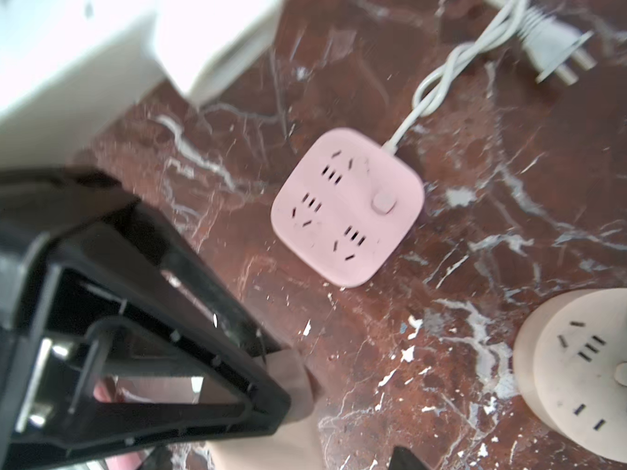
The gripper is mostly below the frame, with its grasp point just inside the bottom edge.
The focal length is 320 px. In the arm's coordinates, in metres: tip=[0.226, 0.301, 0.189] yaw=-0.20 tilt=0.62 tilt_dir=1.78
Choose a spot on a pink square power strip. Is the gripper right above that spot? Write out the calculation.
Pink square power strip: pixel (349, 200)
Going straight down, the gripper lands at: (286, 439)
Offset right in the image: about 0.019 m
Offset up in the image: about 0.122 m
Image right, in the arm's axes = (cos(yaw), sin(yaw)) = (cos(-0.20), sin(-0.20)) = (0.980, -0.199)
Image up, in the arm's axes = (-sin(yaw), cos(yaw)) = (0.199, 0.980)
Move = offset right * image right + offset up * image up = 0.019 * (0.980, -0.199) + 0.122 * (0.199, 0.980) = (0.043, 0.116) m
New position = tip + move = (0.226, 0.301) + (0.043, 0.116) = (0.269, 0.417) m
Distance to move = sqrt(0.043^2 + 0.116^2) = 0.124 m
Lined up (within 0.02 m)? 0.124 >= 0.02, so no
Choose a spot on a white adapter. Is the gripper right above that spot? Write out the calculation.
White adapter: pixel (584, 365)
Going straight down, the gripper lands at: (286, 439)
Offset right in the image: about 0.163 m
Offset up in the image: about 0.010 m
Image right, in the arm's axes = (cos(yaw), sin(yaw)) = (cos(-0.20), sin(-0.20)) = (0.980, -0.199)
Image up, in the arm's axes = (-sin(yaw), cos(yaw)) = (0.199, 0.980)
Move = offset right * image right + offset up * image up = 0.163 * (0.980, -0.199) + 0.010 * (0.199, 0.980) = (0.162, -0.023) m
New position = tip + move = (0.226, 0.301) + (0.162, -0.023) = (0.388, 0.278) m
Distance to move = sqrt(0.162^2 + (-0.023)^2) = 0.164 m
Lined up (within 0.02 m)? 0.164 >= 0.02, so no
